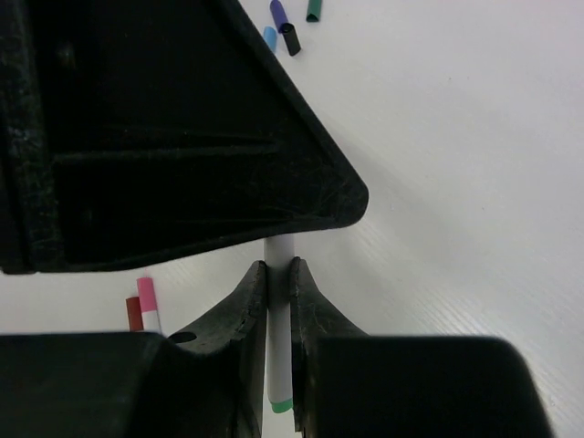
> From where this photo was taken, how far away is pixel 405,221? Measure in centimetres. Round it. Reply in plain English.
28 centimetres.
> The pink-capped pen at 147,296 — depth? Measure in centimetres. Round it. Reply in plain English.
Somewhere near 31 centimetres.
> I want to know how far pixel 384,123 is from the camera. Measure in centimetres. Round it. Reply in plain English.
Close to 30 centimetres.
